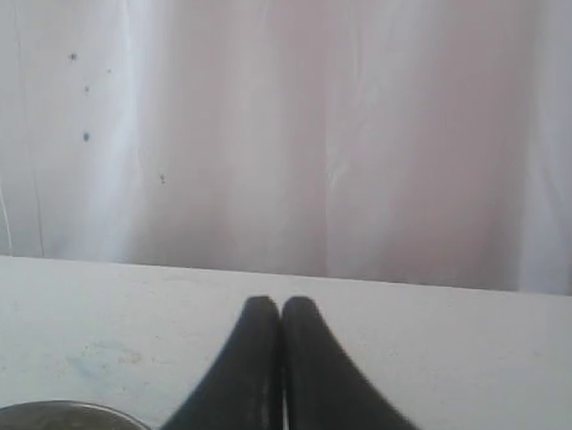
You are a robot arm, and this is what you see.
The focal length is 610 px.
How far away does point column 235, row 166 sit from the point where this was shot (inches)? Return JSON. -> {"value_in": 30.2}
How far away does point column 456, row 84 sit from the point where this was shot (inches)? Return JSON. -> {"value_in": 27.7}
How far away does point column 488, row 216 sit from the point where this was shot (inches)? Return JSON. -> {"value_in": 30.2}
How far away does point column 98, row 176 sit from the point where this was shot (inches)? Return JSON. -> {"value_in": 31.5}
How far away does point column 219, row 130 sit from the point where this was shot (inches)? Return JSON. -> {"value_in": 29.6}
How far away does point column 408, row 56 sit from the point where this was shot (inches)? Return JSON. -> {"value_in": 27.3}
